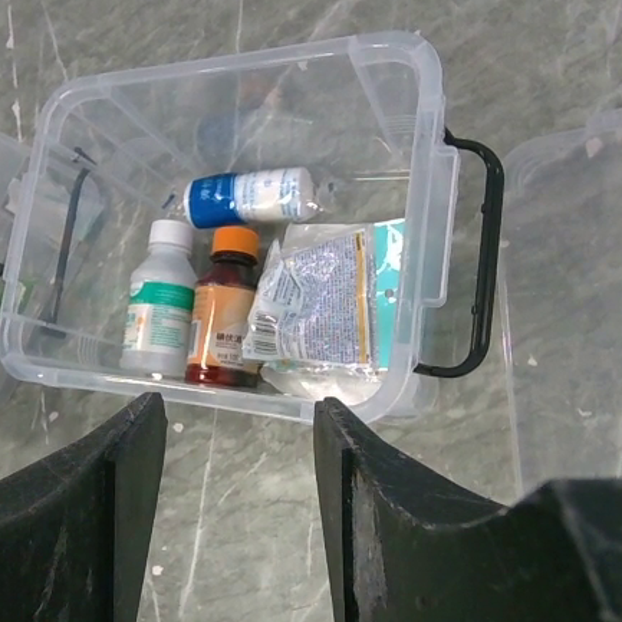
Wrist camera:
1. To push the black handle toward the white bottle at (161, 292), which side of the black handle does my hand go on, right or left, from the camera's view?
right
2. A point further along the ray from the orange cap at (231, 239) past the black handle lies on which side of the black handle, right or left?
right
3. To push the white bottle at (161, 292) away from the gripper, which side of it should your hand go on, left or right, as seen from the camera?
right
